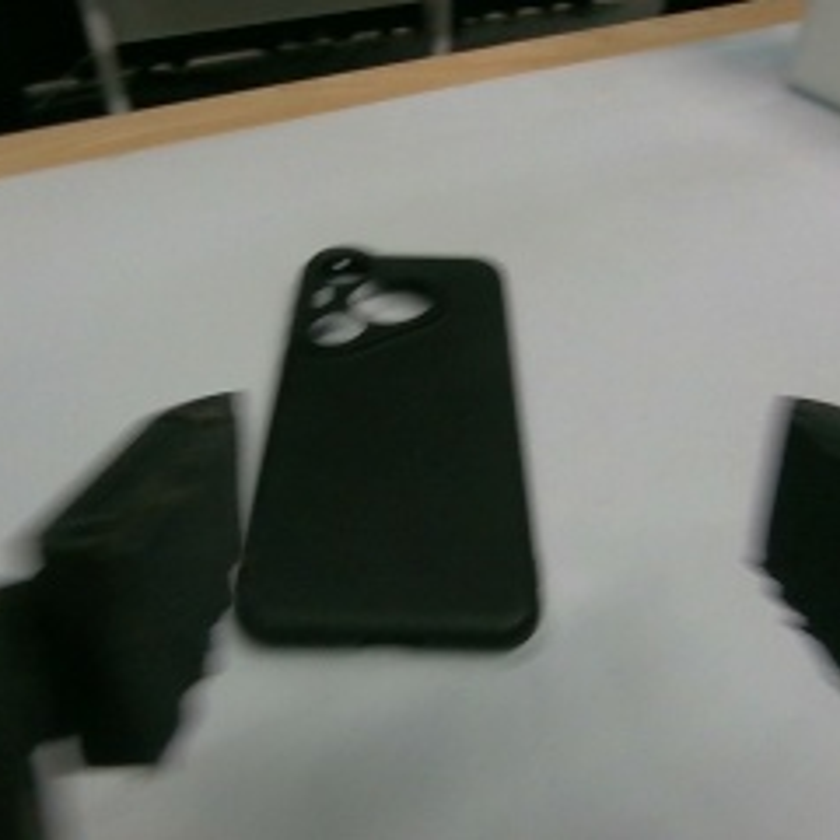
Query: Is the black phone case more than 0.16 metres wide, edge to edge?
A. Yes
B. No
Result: B
